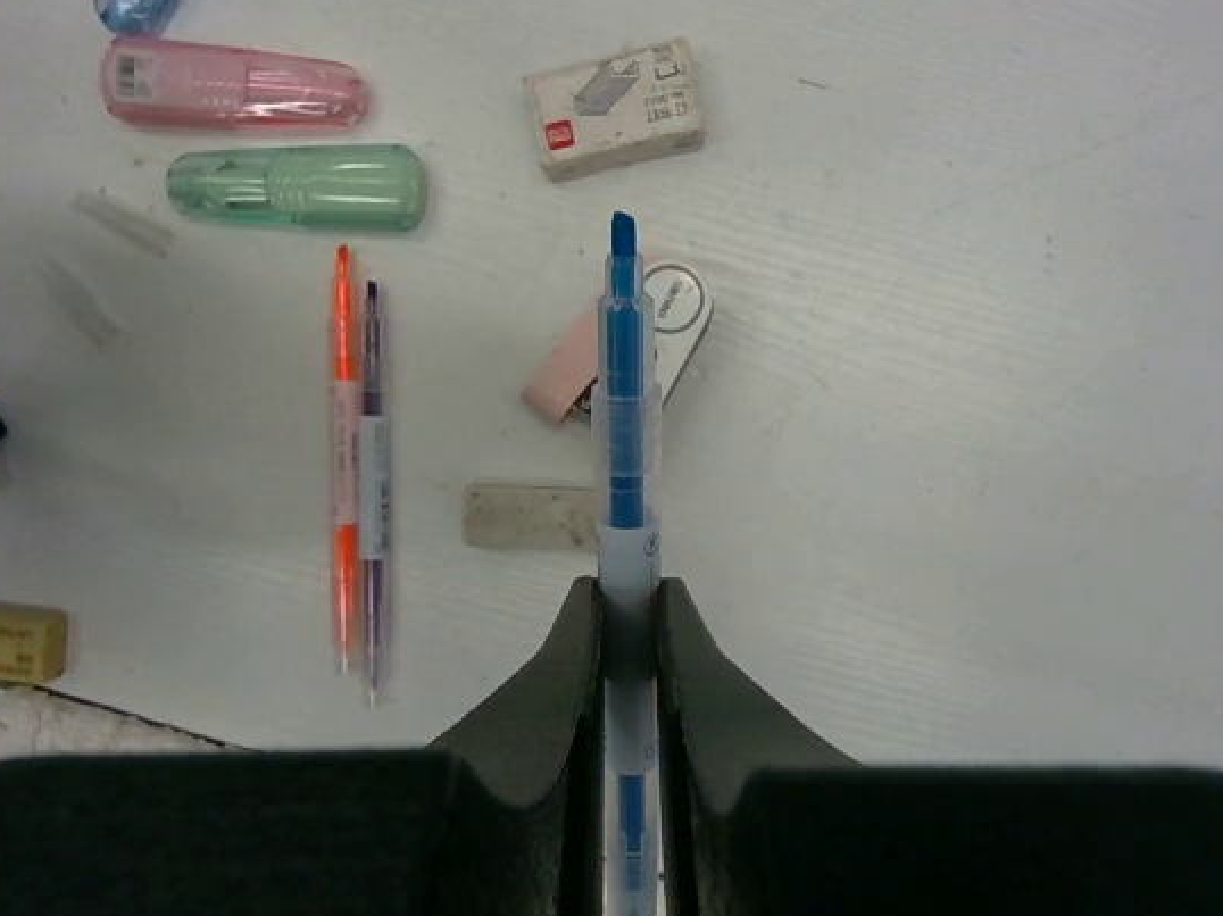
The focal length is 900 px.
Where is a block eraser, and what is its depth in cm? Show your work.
Location: (7, 637)
Edge pixels: (7, 685), (12, 604)
Size in the image = √((12 − 7)² + (685 − 604)²) = 81 px
Physical size ≈ 2.8 cm
Distance from the camera = focal length × physical size ÷ size in the image = 900 × 2.8 ÷ 81 = 31.1 cm
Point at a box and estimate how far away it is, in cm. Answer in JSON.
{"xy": [614, 107], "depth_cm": 28.1}
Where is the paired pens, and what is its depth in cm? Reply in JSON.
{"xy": [355, 460], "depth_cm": 30.2}
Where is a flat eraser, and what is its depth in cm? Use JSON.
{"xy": [530, 514], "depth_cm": 29.6}
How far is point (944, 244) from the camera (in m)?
0.296
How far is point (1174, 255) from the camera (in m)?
0.294
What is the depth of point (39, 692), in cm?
31.3
